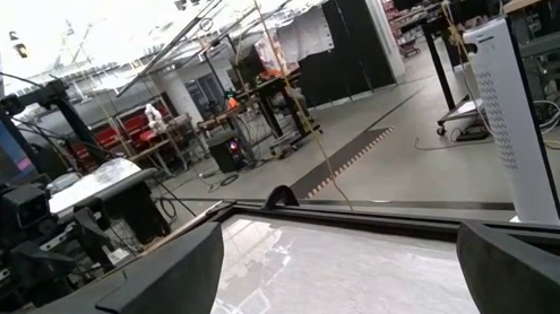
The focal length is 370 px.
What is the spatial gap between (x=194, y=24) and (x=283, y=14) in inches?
48.95

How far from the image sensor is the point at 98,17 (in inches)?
179.98

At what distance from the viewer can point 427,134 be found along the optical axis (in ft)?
11.036

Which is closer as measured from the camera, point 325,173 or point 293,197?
point 293,197

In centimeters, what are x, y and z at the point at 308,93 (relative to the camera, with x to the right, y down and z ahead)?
(46.7, -102.3, 598.0)

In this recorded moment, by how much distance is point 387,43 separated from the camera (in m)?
5.598

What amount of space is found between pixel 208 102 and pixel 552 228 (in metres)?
5.135

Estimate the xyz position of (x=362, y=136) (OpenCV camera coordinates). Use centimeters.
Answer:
(97.1, -24.2, 426.8)

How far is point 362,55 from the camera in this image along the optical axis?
565.1 centimetres

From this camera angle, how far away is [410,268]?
37.1cm

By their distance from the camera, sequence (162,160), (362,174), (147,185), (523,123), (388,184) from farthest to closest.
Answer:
(162,160) > (362,174) > (388,184) > (523,123) > (147,185)

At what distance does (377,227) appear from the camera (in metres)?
0.478

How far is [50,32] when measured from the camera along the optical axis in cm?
438.3

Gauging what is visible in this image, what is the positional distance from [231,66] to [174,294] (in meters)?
5.230

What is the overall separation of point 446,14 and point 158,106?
12.226 feet

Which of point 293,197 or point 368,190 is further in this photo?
point 368,190

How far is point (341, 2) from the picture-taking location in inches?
215.28

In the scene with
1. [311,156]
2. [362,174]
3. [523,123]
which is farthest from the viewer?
[311,156]

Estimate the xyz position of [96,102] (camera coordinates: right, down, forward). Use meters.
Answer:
(-2.252, -0.671, 4.744)

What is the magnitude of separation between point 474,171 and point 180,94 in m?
3.907

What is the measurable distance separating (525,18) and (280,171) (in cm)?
286.3

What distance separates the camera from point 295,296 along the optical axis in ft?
1.377

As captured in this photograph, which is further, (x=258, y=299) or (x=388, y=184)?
(x=388, y=184)
